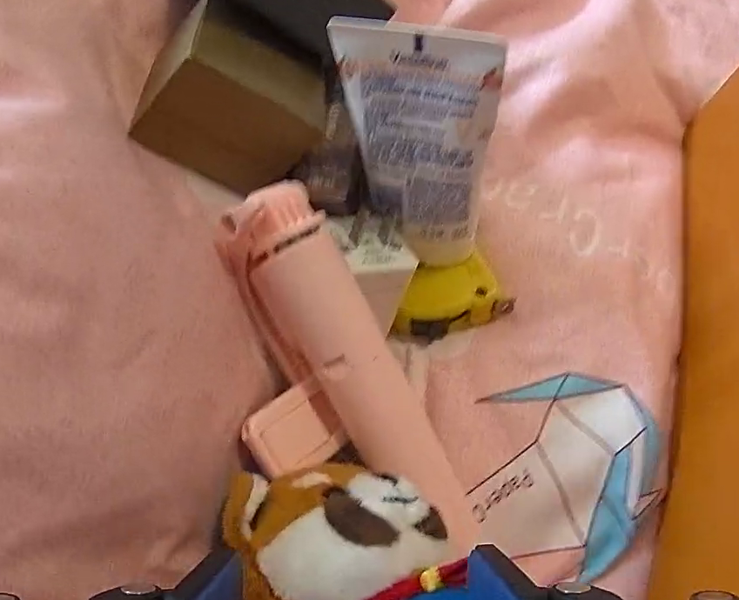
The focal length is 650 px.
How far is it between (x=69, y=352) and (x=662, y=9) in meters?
0.391

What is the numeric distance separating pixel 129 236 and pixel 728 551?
23.5cm

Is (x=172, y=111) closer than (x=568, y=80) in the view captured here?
Yes

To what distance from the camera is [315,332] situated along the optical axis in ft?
0.711

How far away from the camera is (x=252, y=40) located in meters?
0.222

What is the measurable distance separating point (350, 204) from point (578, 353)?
0.116 metres

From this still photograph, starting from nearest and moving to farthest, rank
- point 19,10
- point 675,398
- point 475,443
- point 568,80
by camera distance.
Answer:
point 19,10 < point 475,443 < point 675,398 < point 568,80

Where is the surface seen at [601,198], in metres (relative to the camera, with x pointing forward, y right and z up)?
(0.303, 0.113, 0.052)

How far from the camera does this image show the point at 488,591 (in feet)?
0.377

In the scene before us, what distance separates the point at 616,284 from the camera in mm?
282

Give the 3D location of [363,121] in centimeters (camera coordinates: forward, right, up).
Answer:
(23.0, -0.2, 6.5)

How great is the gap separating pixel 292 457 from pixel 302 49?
153 millimetres

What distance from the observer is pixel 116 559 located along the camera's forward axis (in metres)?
0.158

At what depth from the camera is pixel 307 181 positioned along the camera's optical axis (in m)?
0.247

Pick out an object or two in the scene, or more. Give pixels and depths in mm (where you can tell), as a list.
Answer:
- yellow tape measure (443, 296): 272 mm
- pink tube-shaped case (334, 340): 216 mm
- plush raccoon (356, 566)
- white cream tube (421, 123): 221 mm

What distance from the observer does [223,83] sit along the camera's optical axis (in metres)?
0.209

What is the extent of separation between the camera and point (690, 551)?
0.743 ft

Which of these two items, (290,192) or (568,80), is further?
(568,80)
